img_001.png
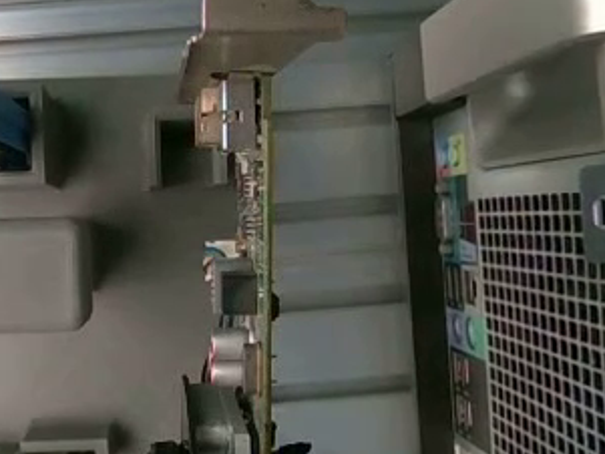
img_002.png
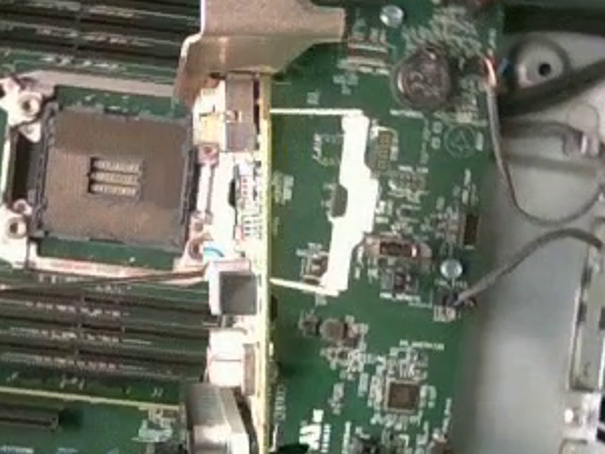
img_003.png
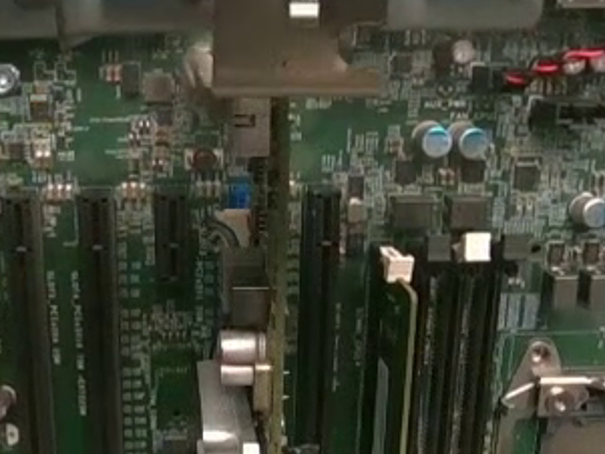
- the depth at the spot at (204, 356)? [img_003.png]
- about 22.9 cm
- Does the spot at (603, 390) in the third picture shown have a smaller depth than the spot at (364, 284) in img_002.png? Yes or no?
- yes
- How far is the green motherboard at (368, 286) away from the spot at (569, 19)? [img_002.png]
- about 13.9 cm
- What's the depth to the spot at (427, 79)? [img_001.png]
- about 30.0 cm
